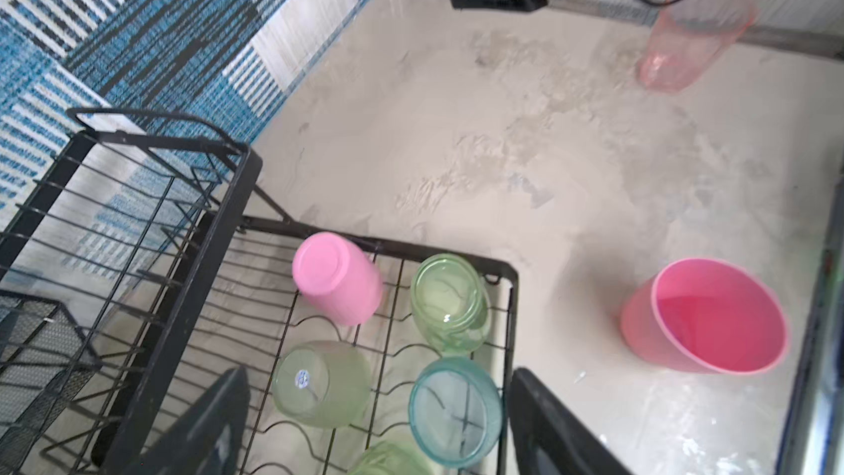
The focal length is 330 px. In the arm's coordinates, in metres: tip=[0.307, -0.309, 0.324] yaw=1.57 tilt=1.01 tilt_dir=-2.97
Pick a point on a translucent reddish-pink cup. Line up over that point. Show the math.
Translucent reddish-pink cup: pixel (702, 319)
Going straight down, the gripper lands at: (438, 396)
Error right in the image ≈ 0.234 m
Error up in the image ≈ 0.055 m
Image right, in the arm's axes = (cos(yaw), sin(yaw)) = (cos(1.57), sin(1.57)) = (0.001, 1.000)
Image up, in the arm's axes = (-sin(yaw), cos(yaw)) = (-1.000, 0.001)
Move = error right · image right + error up · image up = 0.234 · (0.001, 1.000) + 0.055 · (-1.000, 0.001) = (-0.055, 0.234) m
New position = tip + move = (0.307, -0.309) + (-0.055, 0.234) = (0.252, -0.075) m
Distance to move = √((-0.055)² + 0.234²) = 0.240 m
Lined up to begin with (within 0.02 m)? 0.240 ≥ 0.02, so no
